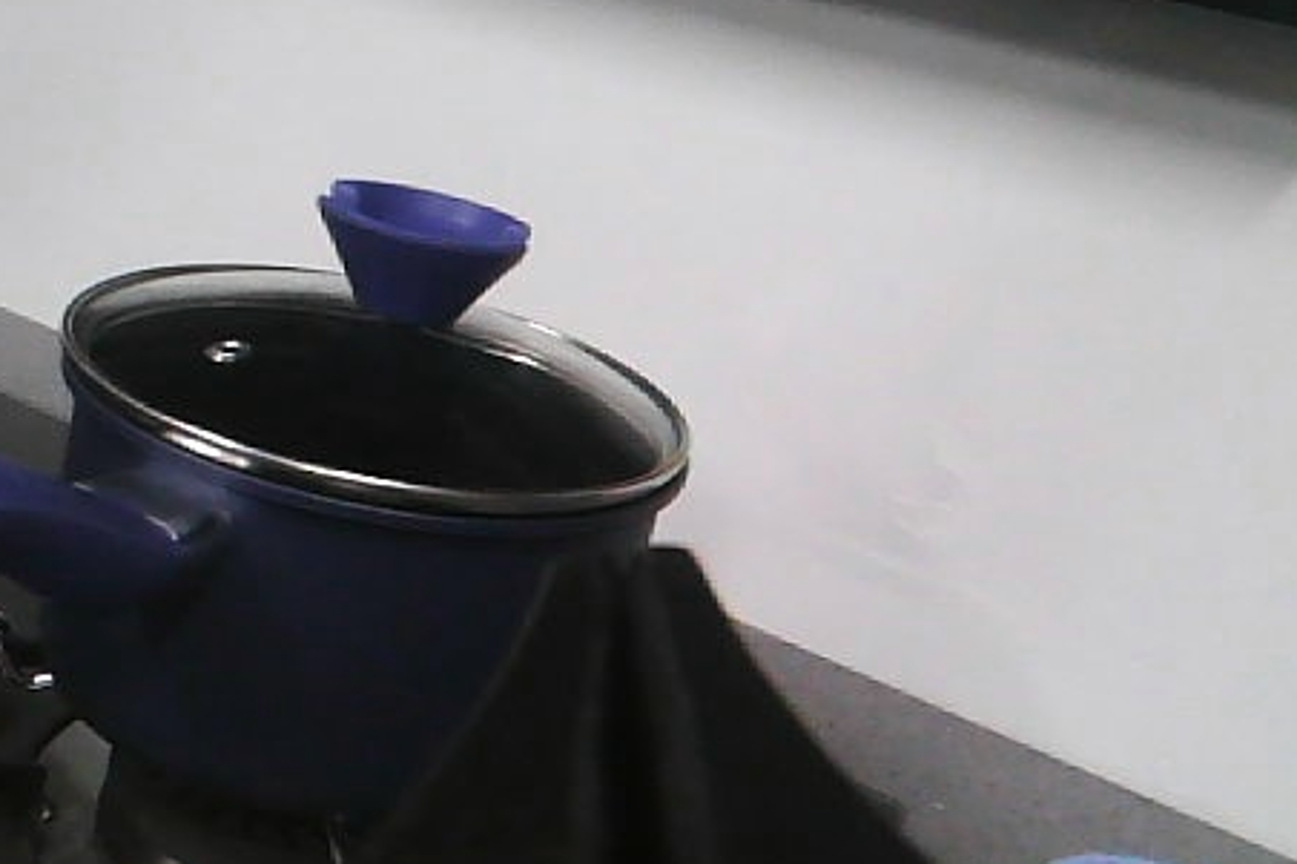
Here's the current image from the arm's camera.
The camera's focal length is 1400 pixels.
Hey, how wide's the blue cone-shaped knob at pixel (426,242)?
2.0 inches.
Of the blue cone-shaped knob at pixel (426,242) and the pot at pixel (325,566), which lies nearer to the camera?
The pot.
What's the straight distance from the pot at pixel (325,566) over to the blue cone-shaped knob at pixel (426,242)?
3.7 inches.
